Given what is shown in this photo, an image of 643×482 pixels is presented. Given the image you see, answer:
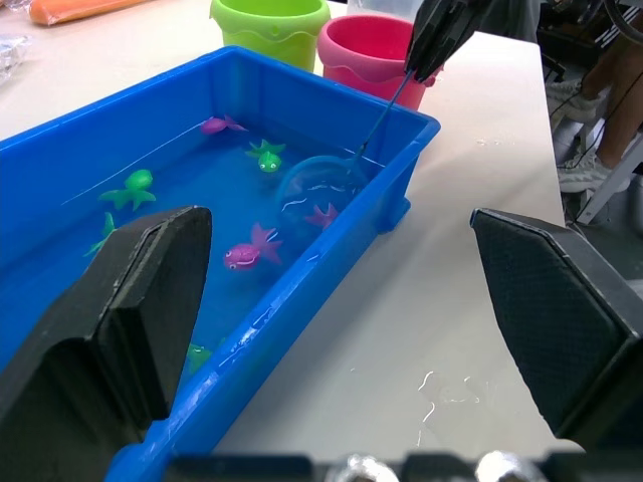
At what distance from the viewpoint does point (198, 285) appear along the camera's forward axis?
8.8 cm

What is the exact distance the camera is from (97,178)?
0.858ft

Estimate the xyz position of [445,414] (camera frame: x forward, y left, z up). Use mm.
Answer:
(204, -65, -91)

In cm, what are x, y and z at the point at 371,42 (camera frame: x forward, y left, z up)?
(37.6, -4.9, 18.9)

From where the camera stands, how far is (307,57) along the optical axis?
1.203 feet

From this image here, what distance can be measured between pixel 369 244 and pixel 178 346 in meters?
0.21

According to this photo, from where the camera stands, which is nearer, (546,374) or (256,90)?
(546,374)

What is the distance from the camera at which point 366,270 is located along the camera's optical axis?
0.26 metres

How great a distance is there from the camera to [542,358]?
72 mm

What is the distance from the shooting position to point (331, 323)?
232 mm

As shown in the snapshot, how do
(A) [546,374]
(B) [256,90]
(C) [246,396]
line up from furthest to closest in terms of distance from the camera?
1. (B) [256,90]
2. (C) [246,396]
3. (A) [546,374]

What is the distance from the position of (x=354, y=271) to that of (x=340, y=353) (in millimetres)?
60

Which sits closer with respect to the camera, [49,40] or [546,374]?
[546,374]

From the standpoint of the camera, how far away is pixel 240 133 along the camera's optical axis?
1.151ft

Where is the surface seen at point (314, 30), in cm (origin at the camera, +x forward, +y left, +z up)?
(35.1, 0.5, 18.7)

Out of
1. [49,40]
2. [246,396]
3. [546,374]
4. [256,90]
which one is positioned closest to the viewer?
[546,374]

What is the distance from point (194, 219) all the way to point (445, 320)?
0.650 feet

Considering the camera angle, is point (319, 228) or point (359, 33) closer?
point (319, 228)

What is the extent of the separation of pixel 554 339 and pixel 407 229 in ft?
0.76

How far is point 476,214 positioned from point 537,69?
1.847 feet

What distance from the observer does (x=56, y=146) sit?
23.4cm

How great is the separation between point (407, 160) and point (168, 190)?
17.5cm

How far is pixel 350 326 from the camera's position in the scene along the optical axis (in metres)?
0.23
